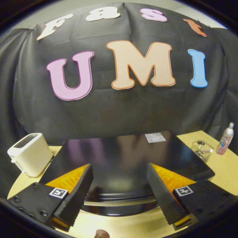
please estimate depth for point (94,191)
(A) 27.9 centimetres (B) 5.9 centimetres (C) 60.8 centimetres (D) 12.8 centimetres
(D) 12.8 centimetres

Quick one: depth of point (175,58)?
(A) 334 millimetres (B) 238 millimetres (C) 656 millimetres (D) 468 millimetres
(D) 468 millimetres

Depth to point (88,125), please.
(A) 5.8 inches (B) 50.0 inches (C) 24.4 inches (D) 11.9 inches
(C) 24.4 inches

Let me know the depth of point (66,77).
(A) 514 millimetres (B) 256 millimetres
(A) 514 millimetres

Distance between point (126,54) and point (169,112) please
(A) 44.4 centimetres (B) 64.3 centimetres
(A) 44.4 centimetres

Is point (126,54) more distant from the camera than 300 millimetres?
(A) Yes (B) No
(A) Yes

